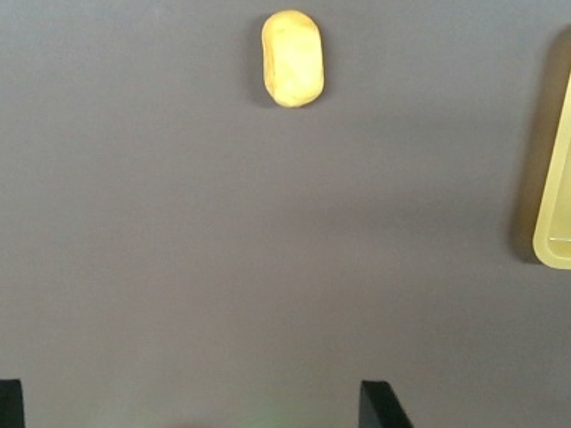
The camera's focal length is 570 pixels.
**Question:** what is distance of pixel <376, 391> to the camera
Use inches. Round it. Spell it out.
**Answer:** Six inches.

**Question:** Tell me the distance from the viewpoint to pixel <417, 112>. Use inches. Round it. Spell it out.
**Answer:** Twenty-four inches.

**Question:** how far away is pixel <21, 296> from the camera in this shot
Use inches. Round it. Spell it out.
**Answer:** Twenty-six inches.

